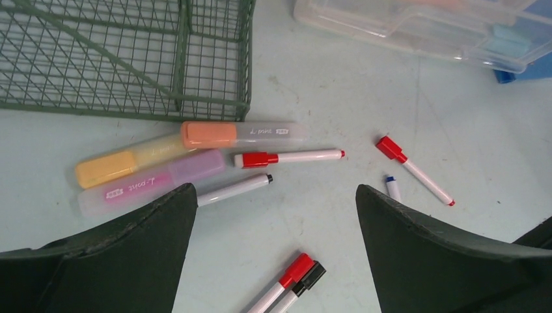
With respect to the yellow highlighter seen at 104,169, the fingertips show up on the right side of the frame.
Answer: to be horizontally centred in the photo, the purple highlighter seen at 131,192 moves right.
